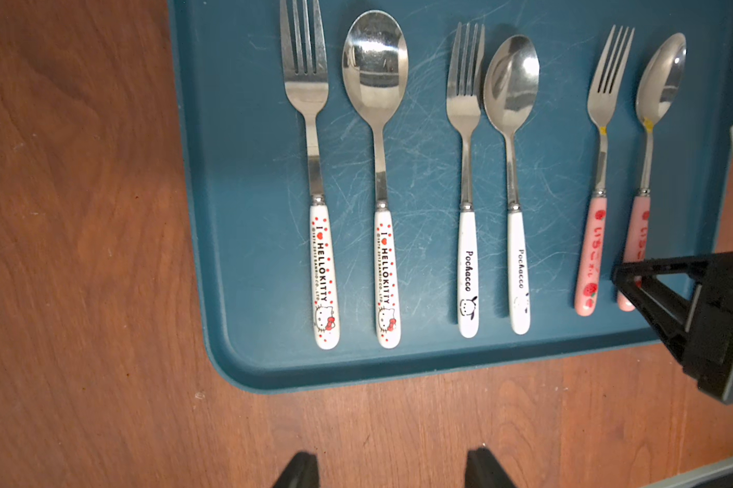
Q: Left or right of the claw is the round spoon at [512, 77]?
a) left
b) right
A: b
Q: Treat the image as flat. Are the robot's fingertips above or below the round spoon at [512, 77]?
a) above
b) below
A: b
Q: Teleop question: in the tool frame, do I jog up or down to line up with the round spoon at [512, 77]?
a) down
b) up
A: b
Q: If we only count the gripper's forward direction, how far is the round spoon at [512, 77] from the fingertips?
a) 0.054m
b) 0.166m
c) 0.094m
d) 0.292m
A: b
